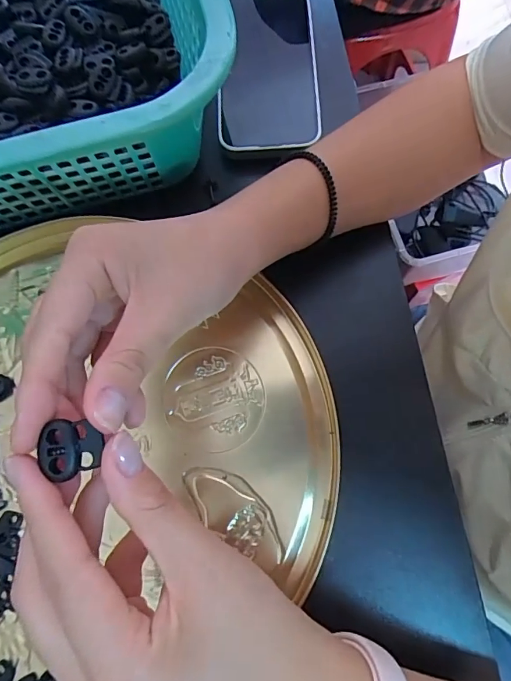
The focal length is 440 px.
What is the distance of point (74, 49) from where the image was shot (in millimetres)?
280

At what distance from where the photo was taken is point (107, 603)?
142 mm

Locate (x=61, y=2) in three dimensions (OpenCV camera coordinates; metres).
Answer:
(-0.126, -0.221, 0.288)

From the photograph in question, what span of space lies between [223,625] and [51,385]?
105 mm

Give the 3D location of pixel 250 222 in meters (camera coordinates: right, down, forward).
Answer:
(-0.002, -0.059, 0.220)

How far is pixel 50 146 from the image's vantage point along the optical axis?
0.211 meters

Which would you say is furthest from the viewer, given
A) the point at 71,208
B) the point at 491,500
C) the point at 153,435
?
the point at 491,500

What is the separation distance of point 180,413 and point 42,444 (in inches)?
4.65

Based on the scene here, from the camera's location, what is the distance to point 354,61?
83.3 centimetres

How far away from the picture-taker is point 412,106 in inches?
10.99

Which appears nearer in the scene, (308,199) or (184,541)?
(184,541)

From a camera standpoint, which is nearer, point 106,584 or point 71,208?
point 106,584

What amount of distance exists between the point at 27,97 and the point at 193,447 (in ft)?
0.769

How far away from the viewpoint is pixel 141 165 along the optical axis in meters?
0.266

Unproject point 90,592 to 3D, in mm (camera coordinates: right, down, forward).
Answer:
(-53, 81, 142)

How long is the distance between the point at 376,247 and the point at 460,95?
0.106 metres

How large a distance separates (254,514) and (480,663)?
13.9 cm

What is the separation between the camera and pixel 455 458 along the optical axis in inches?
14.10

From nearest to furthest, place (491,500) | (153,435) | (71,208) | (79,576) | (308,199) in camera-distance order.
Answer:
1. (79,576)
2. (308,199)
3. (153,435)
4. (71,208)
5. (491,500)

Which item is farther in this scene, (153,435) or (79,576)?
(153,435)

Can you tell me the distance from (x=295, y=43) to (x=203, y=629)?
0.448 metres

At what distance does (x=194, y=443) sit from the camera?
26.8 centimetres

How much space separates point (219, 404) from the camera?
10.73 inches
